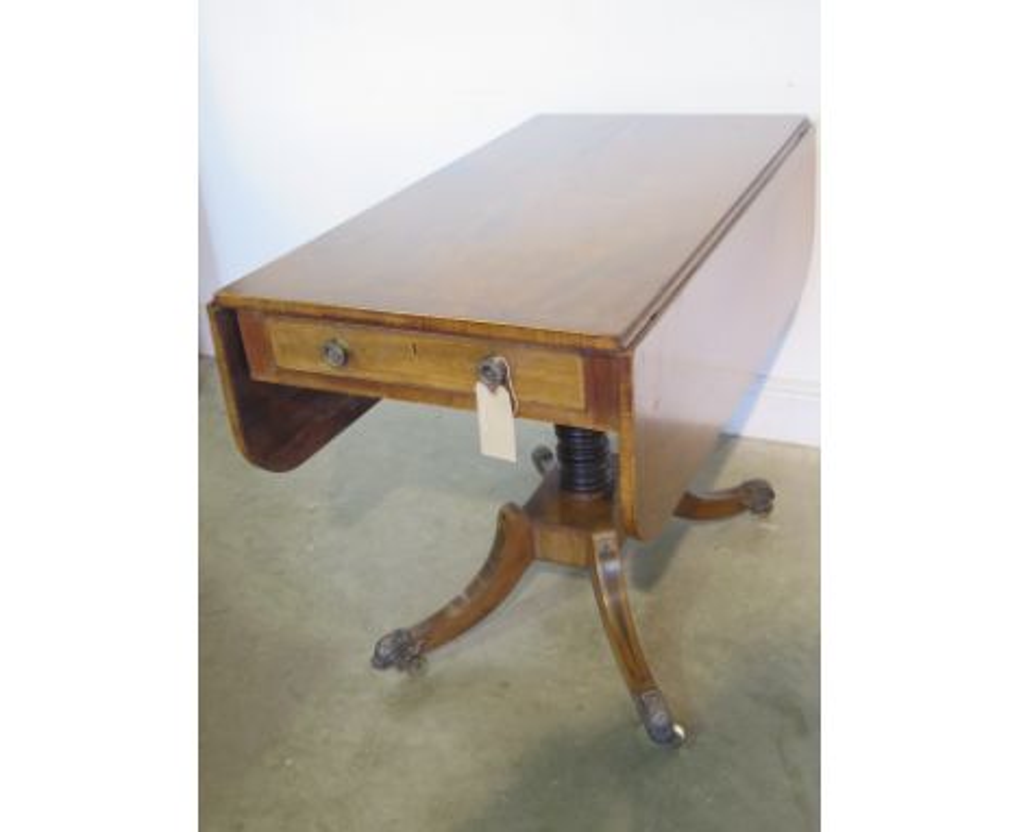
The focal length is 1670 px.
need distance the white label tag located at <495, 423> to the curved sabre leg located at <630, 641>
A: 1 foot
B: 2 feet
B

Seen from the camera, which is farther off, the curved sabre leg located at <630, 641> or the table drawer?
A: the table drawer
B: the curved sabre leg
B

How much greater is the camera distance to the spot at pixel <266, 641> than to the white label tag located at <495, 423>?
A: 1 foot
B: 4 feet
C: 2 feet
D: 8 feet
C

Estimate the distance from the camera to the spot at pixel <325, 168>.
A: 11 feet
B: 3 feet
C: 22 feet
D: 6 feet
A

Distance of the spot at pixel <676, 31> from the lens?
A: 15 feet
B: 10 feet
B

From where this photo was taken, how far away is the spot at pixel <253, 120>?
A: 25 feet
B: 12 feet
B

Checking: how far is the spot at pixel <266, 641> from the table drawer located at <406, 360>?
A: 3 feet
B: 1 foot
A

